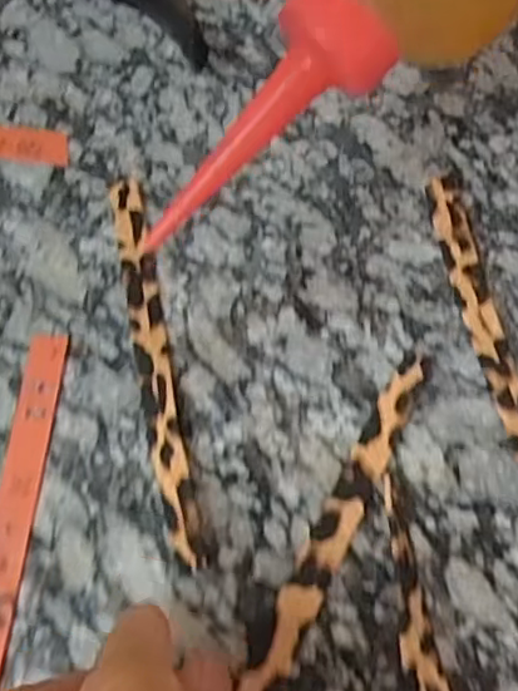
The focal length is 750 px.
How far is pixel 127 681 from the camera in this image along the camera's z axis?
0.477 feet

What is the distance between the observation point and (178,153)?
0.892 feet

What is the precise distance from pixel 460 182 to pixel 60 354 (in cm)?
15.0

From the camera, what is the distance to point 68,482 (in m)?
0.229

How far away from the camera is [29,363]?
0.795ft

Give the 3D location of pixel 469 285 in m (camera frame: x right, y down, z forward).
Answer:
(0.069, -0.020, 0.242)

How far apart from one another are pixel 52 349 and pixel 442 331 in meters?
0.125

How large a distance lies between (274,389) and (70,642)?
8.9 centimetres

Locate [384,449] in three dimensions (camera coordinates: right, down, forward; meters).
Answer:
(0.037, 0.031, 0.225)

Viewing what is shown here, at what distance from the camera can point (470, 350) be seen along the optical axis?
237 millimetres

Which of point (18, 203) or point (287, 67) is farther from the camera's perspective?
point (18, 203)

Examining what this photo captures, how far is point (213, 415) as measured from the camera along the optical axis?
234 mm

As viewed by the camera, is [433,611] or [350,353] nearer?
[433,611]

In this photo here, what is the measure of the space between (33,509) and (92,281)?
7.5 cm

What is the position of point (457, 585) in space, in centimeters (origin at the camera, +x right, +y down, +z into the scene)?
(5.5, 6.6, 21.3)

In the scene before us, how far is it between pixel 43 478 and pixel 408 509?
10.8cm

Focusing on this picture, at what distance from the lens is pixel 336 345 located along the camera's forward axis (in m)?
0.241

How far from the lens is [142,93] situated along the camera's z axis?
28.3cm

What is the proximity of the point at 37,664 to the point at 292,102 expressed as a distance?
161 millimetres

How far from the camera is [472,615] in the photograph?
0.210 m

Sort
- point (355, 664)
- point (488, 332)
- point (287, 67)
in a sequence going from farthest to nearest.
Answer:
point (488, 332) > point (355, 664) > point (287, 67)

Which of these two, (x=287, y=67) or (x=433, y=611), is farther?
(x=433, y=611)

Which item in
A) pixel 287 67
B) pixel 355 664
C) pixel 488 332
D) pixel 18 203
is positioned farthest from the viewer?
pixel 18 203
